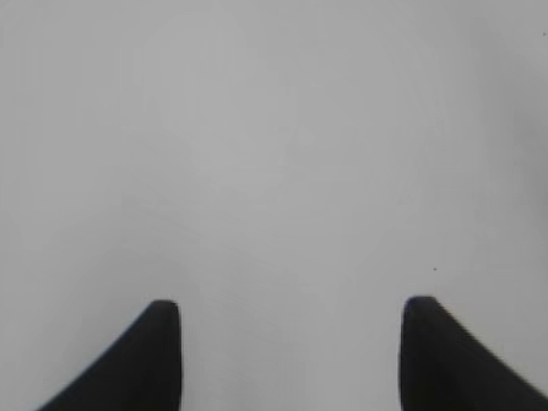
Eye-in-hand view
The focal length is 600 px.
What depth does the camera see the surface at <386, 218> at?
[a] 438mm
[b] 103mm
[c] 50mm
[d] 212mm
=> [a] 438mm
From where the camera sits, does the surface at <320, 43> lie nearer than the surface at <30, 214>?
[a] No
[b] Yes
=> [a] No
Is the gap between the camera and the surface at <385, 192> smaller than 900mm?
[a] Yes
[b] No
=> [a] Yes
